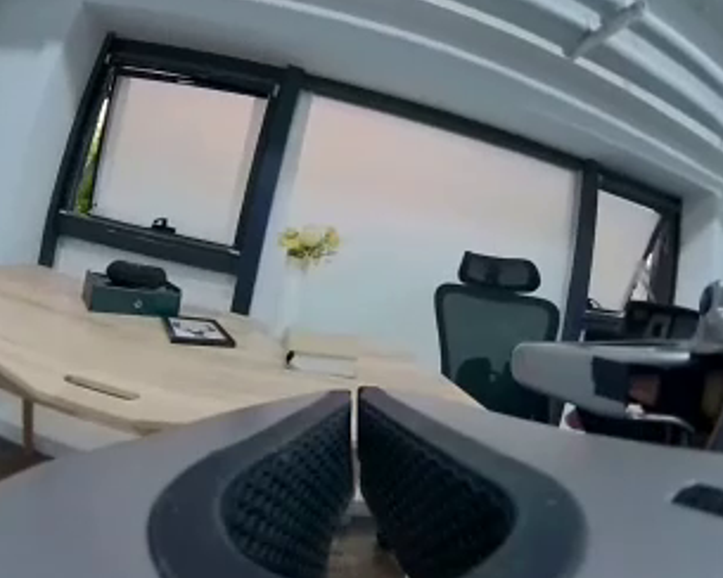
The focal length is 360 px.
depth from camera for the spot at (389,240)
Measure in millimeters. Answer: 1610 millimeters.
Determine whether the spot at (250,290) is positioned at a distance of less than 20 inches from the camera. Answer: No.
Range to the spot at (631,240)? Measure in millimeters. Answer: 2054 millimeters.
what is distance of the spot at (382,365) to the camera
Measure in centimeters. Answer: 93.7 centimeters.
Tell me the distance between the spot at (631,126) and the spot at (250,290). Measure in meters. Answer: 2.047 meters.
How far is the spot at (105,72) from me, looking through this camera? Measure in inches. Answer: 46.7 inches.
